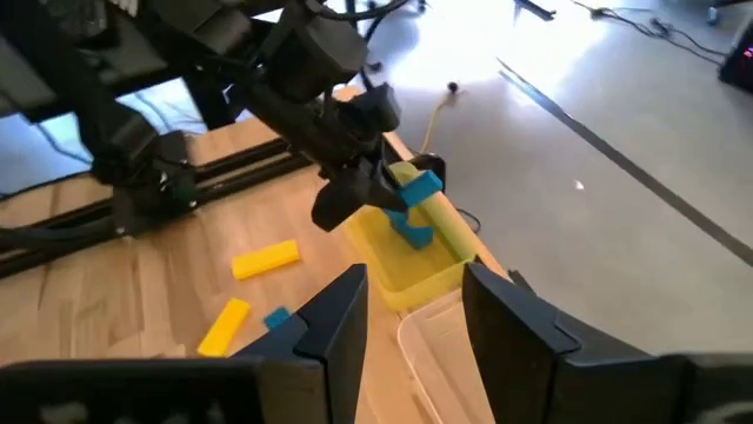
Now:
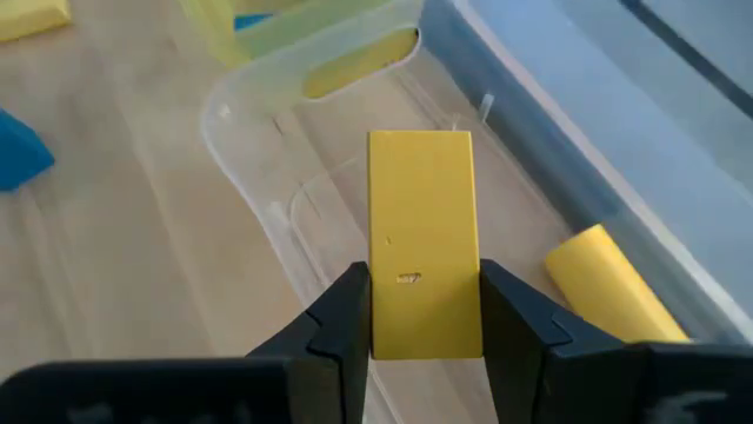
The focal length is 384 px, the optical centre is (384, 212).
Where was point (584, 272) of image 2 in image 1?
hidden
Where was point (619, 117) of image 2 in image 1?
hidden
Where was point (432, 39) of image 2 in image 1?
hidden
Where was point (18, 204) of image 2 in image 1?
hidden
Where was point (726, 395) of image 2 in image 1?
on the gripper
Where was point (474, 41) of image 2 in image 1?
hidden
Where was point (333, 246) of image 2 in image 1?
[431, 382]
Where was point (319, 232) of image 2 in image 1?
[424, 374]
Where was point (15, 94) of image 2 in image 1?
[279, 297]
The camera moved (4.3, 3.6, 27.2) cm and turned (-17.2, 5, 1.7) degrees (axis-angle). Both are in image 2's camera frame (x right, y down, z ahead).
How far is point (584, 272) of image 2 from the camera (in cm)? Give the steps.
Match in image 1: hidden, so can't triangulate
Estimated depth ≈ 16.4 cm
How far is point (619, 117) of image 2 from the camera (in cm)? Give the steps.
Match in image 1: hidden, so can't triangulate
Estimated depth ≈ 22.2 cm
